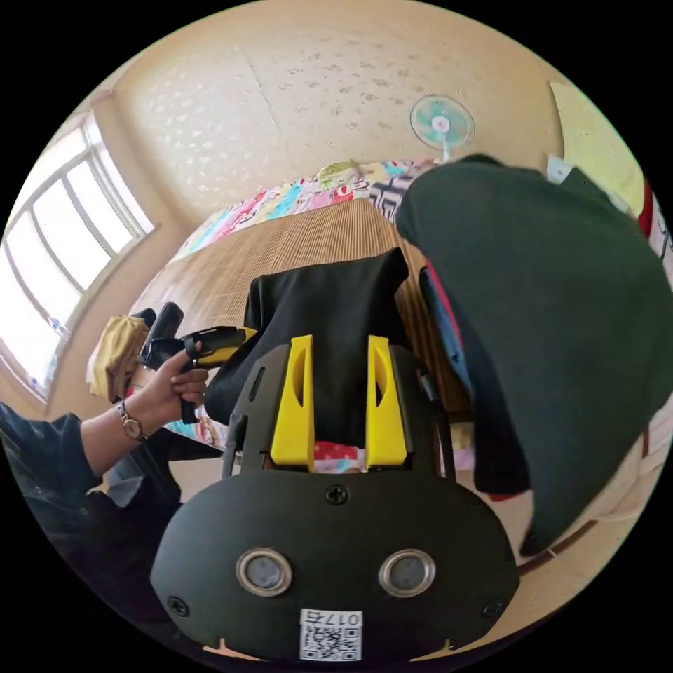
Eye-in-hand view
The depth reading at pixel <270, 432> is 66 millimetres.
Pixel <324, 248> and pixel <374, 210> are 269 millimetres apart.
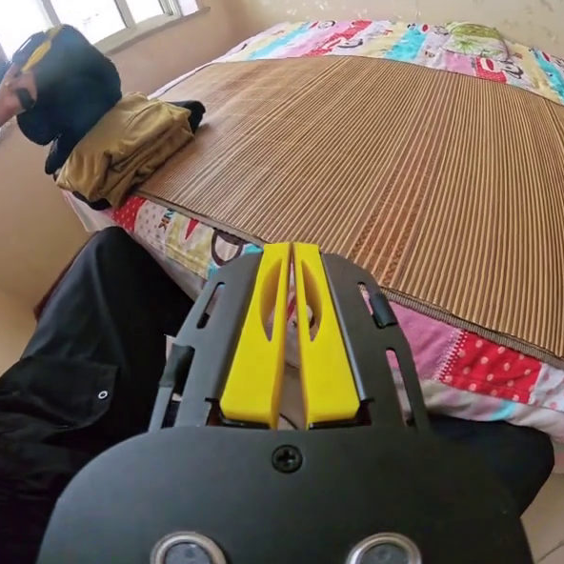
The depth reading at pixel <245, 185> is 460 millimetres.
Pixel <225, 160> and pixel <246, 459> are 558 millimetres apart.
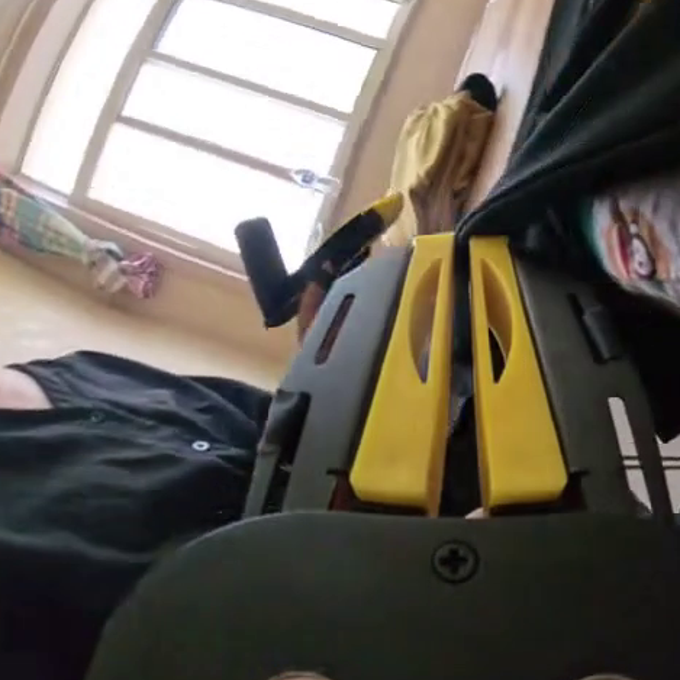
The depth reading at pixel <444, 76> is 1606 millimetres.
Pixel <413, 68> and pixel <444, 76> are 155 millimetres apart.
